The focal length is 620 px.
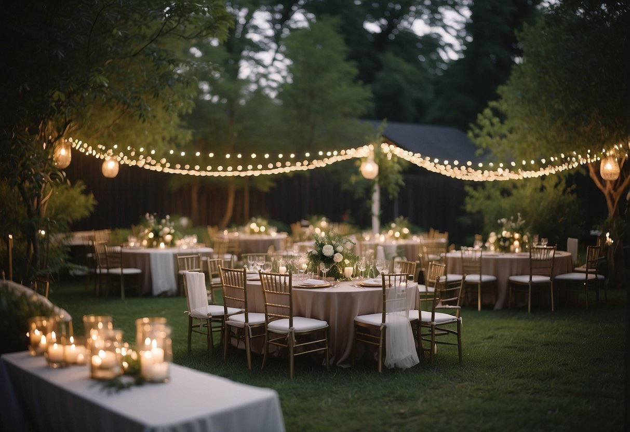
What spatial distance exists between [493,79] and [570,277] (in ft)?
71.6

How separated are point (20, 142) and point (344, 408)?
4976 mm

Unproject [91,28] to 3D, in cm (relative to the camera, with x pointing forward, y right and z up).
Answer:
(784, -282, 235)

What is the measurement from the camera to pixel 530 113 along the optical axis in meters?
12.9

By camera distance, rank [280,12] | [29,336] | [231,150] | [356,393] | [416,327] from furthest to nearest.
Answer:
[280,12]
[231,150]
[416,327]
[356,393]
[29,336]

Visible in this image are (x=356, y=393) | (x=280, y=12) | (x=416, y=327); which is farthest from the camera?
(x=280, y=12)

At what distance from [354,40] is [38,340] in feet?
85.9

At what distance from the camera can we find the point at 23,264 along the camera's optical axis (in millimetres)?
8305

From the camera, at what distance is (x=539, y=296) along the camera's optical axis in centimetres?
991

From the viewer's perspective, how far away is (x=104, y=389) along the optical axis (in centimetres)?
343

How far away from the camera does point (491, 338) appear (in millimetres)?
7574

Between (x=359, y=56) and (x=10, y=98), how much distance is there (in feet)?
75.5

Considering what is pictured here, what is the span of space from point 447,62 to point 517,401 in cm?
2759

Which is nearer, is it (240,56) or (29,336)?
(29,336)

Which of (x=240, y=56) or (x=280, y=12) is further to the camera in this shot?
(x=280, y=12)

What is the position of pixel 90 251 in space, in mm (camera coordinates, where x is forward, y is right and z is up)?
(13180, -4744, -752)

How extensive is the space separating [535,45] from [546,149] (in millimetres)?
2255

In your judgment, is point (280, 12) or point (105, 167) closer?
point (105, 167)

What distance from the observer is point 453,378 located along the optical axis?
5.87 m

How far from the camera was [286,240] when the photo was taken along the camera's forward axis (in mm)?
14266

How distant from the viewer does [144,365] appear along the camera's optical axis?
139 inches

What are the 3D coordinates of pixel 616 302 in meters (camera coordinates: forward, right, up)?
(10.10, 4.89, -1.41)

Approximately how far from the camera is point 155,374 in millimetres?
3531
